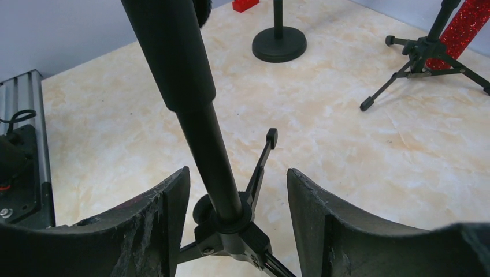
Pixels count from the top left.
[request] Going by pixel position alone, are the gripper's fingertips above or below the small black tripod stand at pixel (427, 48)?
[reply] Below
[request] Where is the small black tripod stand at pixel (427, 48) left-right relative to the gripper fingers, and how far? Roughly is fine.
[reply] Right by 0.26 metres
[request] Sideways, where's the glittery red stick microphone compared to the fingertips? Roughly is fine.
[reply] Right by 0.31 metres
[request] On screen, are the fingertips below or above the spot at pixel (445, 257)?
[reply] Above
